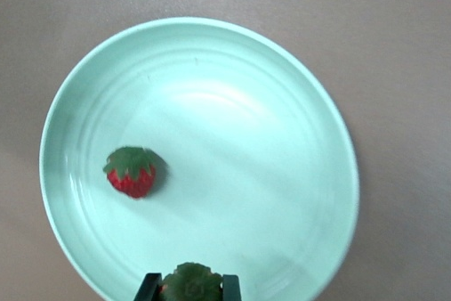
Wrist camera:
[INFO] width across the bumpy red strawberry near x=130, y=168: 3.0 cm
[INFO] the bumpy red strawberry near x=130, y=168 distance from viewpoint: 20.8 cm
